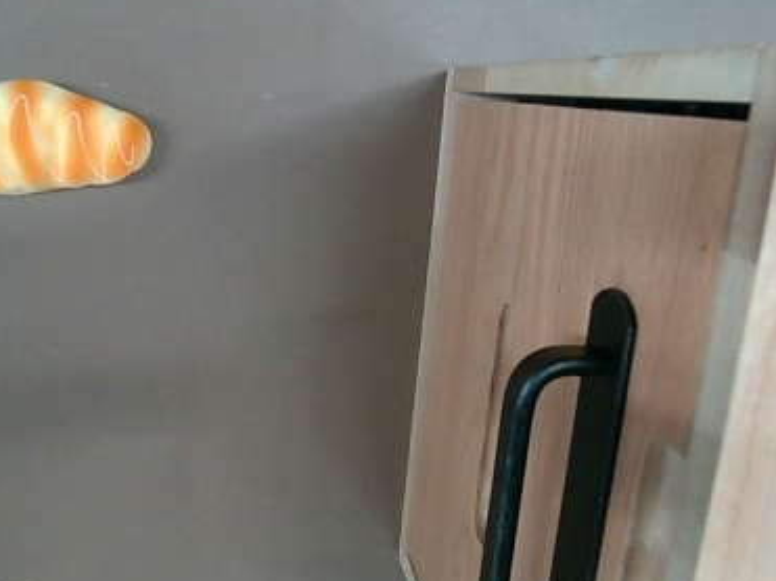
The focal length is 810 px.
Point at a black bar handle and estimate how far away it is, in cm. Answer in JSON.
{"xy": [603, 364], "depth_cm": 26.5}
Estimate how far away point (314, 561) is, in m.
0.575
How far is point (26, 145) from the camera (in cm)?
44.5
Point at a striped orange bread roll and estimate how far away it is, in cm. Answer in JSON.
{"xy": [21, 136], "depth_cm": 44.3}
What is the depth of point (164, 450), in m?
0.540
